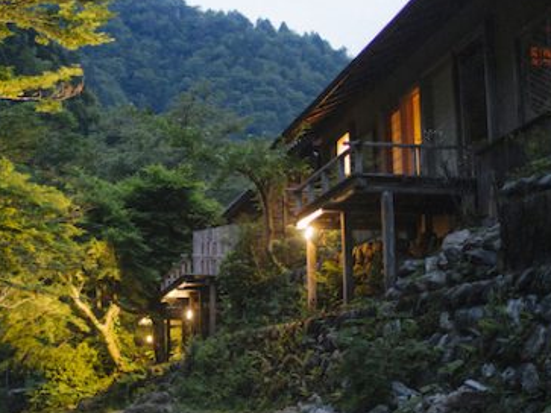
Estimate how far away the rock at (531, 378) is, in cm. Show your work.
Endpoints: (528, 363), (531, 393)
Physical size ≈ 30.3 cm
Size in the image = sqrt((531 - 528)^2 + (393 - 363)^2) = 30 px
Focal length ≈ 810 px
Distance = focal length * physical size / size in the image = 810 * 30.3 / 30 = 818.1 cm
